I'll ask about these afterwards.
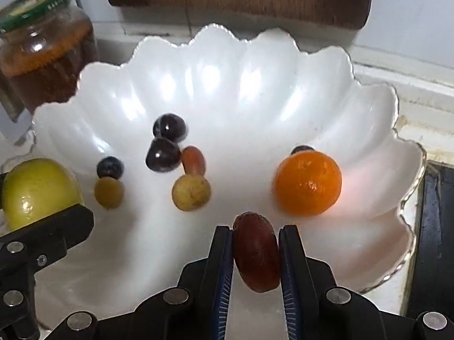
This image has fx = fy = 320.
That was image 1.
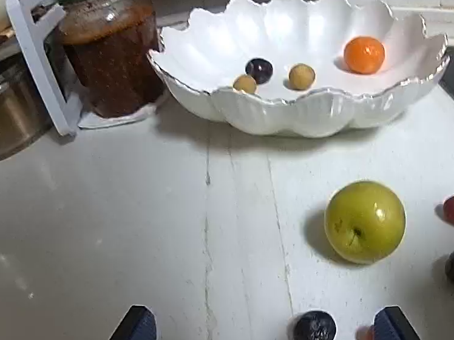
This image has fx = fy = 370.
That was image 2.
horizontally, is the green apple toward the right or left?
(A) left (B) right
B
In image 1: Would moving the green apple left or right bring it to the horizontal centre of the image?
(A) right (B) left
A
